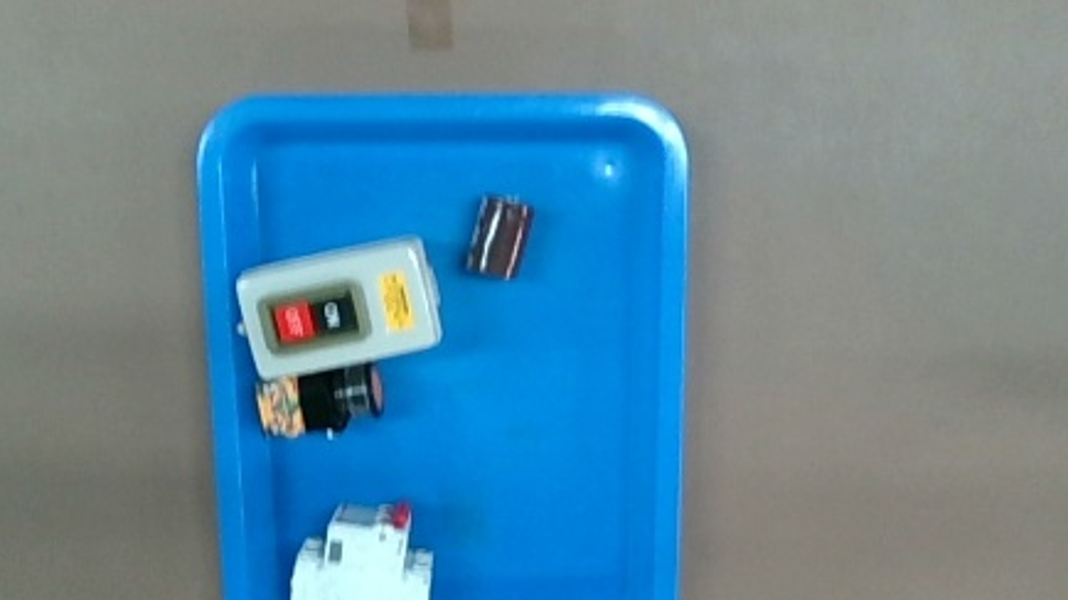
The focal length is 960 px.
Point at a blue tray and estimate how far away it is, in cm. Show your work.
Location: (527, 434)
Edge pixels: (211, 386), (679, 383)
Size in the image = sqrt((679 - 211)**2 + (386 - 383)**2) = 468 px
Real size ~ 26.1 cm
Depth = focal length * real size / size in the image = 960 * 26.1 / 468 = 53.5 cm
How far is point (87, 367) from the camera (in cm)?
55.3
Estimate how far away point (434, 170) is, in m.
0.54
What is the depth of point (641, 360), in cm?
55.2
